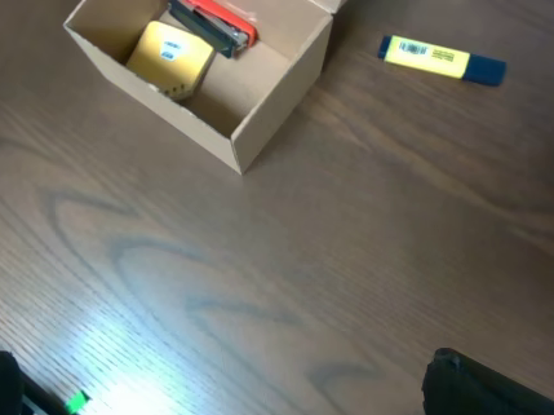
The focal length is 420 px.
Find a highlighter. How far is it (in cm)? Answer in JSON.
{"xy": [415, 53], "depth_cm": 40.9}
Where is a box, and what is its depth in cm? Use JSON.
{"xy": [288, 25], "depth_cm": 38.4}
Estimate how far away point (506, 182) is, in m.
0.393
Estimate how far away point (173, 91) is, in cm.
43.5
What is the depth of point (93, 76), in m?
0.468
